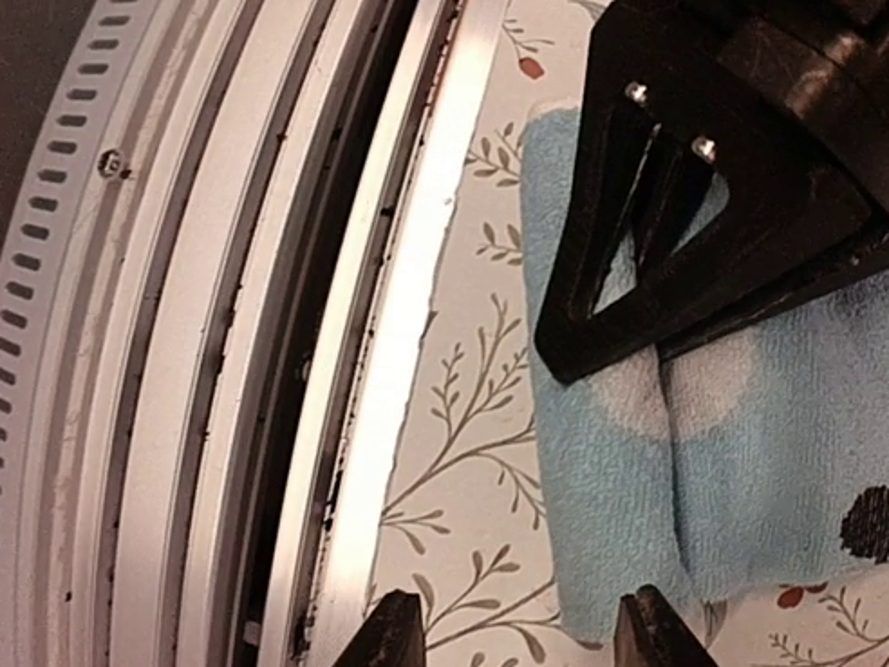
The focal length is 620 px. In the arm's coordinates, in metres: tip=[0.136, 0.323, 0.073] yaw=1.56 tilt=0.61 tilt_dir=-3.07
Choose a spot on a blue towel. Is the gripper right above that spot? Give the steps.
Blue towel: pixel (824, 443)
Where the gripper would land: (534, 533)
Error right in the picture ≈ 0.072 m
Error up in the picture ≈ 0.022 m
Picture right, in the arm's axes = (cos(yaw), sin(yaw)) = (cos(1.56), sin(1.56)) = (0.011, 1.000)
Picture up, in the arm's axes = (-sin(yaw), cos(yaw)) = (-1.000, 0.011)
Move = error right × picture right + error up × picture up = 0.072 × (0.011, 1.000) + 0.022 × (-1.000, 0.011) = (-0.021, 0.072) m
Target = tip + move = (0.136, 0.323) + (-0.021, 0.072) = (0.115, 0.395) m
Length of the move = √((-0.021)² + 0.072²) = 0.075 m
Lined up (within 0.02 m)? 0.075 ≥ 0.02, so no
